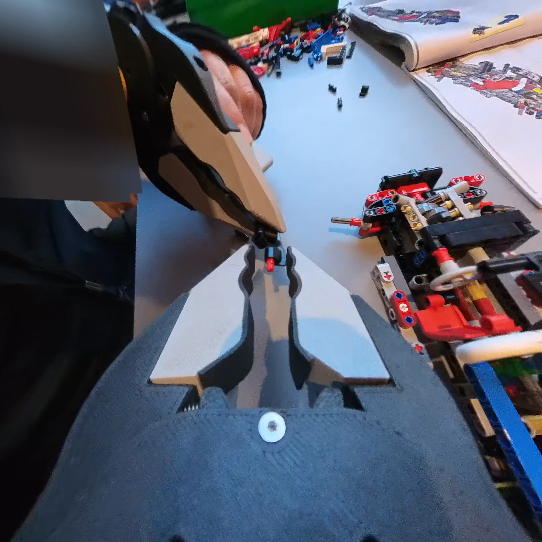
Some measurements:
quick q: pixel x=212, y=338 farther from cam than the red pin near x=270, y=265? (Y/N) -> N
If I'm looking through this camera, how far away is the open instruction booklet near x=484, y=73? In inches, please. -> 10.6 inches, roughly.
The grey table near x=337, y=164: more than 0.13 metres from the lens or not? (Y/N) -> Y
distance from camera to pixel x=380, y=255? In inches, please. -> It's roughly 7.3 inches from the lens.
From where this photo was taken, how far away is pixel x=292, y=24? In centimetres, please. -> 43.3 centimetres.
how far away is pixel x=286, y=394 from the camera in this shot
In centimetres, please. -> That's 14.8 centimetres.
